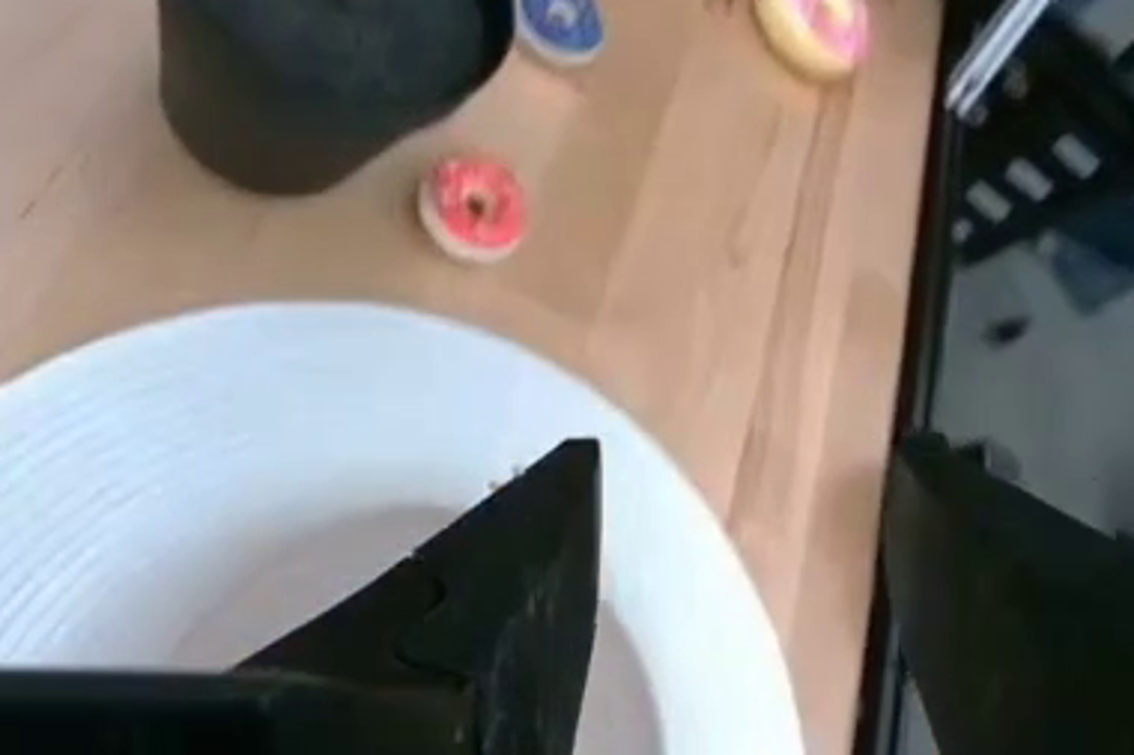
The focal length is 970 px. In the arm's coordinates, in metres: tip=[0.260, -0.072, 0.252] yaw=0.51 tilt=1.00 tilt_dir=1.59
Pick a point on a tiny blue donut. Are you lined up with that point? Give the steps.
Tiny blue donut: at (559, 7)
Going straight down, the gripper lands at: (171, 690)
Offset right in the picture ≈ 0.109 m
Offset up in the picture ≈ 0.323 m
Picture right, in the arm's axes = (cos(yaw), sin(yaw)) = (cos(0.51), sin(0.51)) = (0.873, 0.488)
Picture up, in the arm's axes = (-sin(yaw), cos(yaw)) = (-0.488, 0.873)
Move = offset right × picture right + offset up × picture up = 0.109 × (0.873, 0.488) + 0.323 × (-0.488, 0.873) = (-0.062, 0.335) m
New position = tip + move = (0.260, -0.072) + (-0.062, 0.335) = (0.198, 0.263) m
Length of the move = √((-0.062)² + 0.335²) = 0.341 m
Lined up (within 0.02 m)? 0.341 ≥ 0.02, so no
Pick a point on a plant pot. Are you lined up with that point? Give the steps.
Plant pot: at (332, 31)
Going straight down, the gripper lands at: (171, 690)
Offset right in the picture ≈ -0.011 m, after correcting for the viewing angle (in raw pixels, the point is right of the landing spot)
Offset up in the picture ≈ 0.191 m
Picture right, in the arm's axes = (cos(yaw), sin(yaw)) = (cos(0.51), sin(0.51)) = (0.873, 0.488)
Picture up, in the arm's axes = (-sin(yaw), cos(yaw)) = (-0.488, 0.873)
Move = offset right × picture right + offset up × picture up = -0.011 × (0.873, 0.488) + 0.191 × (-0.488, 0.873) = (-0.103, 0.161) m
New position = tip + move = (0.260, -0.072) + (-0.103, 0.161) = (0.157, 0.089) m
Length of the move = √((-0.103)² + 0.161²) = 0.191 m
Lined up (within 0.02 m)? 0.191 ≥ 0.02, so no
